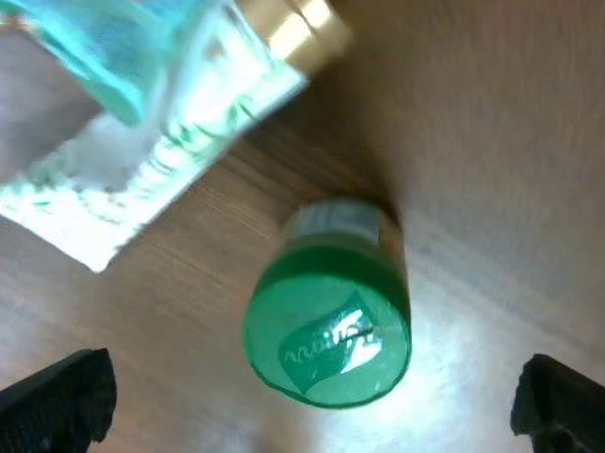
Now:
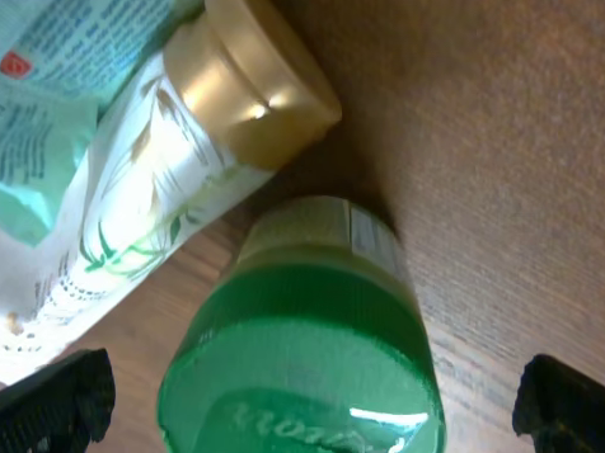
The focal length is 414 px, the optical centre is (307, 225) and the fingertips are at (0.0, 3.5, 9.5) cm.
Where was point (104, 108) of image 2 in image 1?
[182, 30]
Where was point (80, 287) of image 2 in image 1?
[161, 161]
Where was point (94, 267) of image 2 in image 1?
[173, 144]
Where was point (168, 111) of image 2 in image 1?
[232, 21]
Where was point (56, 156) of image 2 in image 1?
[148, 62]
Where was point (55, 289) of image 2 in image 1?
[141, 165]
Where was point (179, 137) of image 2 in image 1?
[240, 42]
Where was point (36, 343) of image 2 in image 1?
[124, 213]
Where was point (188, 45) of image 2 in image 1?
out of view
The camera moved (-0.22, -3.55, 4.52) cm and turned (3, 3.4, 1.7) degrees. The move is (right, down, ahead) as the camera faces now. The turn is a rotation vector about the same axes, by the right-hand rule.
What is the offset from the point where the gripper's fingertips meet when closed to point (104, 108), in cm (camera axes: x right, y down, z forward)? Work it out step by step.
In image 1: (182, 30)
Lens distortion: small
With the camera's turn undone = (182, 30) rotated by (-3, -3.4, -1.7) degrees = (152, 56)
Disparity in y = 56 − 108 = -52 px
Pixels from centre = 56 − 225 = -169 px
Depth = (focal length × move down − pixels from centre × move ahead) / disparity = (414 × (-3.55) − (-169) × 4.52) / (-52) = (-1469.7 − (-763.88)) / (-52) = -705.82 / (-52) = 13.6 cm
Right of the camera = (x − centre x) × depth / focal length = (104 − 307) × 13.6 / 414 = -6.7 cm
Down from the camera = (y − centre y) × depth / focal length = (108 − 225) × 13.6 / 414 = -3.8 cm
Offset = (right, down, depth) − fingertips = (-6.7, -3.8, 13.6) − (0.0, 3.5, 9.5) = (-6.7, -7.3, 4.1) cm
Between the fingers? no
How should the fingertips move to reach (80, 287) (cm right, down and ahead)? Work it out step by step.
In image 1: (161, 161)
Lens distortion: small
With the camera's turn undone = (161, 161) rotated by (-3, -3.4, -1.7) degrees = (132, 187)
Disparity in y = 187 − 287 = -100 px
Pixels from centre = 187 − 225 = -38 px
Depth = (focal length × move down − pixels from centre × move ahead) / disparity = (414 × (-3.55) − (-38) × 4.52) / (-100) = (-1469.7 − (-171.76)) / (-100) = -1297.94 / (-100) = 13.0 cm
Right of the camera = (x − centre x) × depth / focal length = (80 − 307) × 13.0 / 414 = -7.1 cm
Down from the camera = (y − centre y) × depth / focal length = (287 − 225) × 13.0 / 414 = 1.9 cm
Offset = (right, down, depth) − fingertips = (-7.1, 1.9, 13.0) − (0.0, 3.5, 9.5) = (-7.1, -1.6, 3.5) cm
Between the fingers? no
